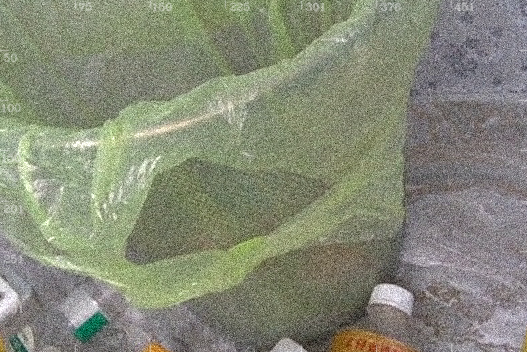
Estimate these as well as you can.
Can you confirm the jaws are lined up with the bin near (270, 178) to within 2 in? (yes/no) yes
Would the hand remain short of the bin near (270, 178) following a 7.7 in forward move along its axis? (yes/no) no
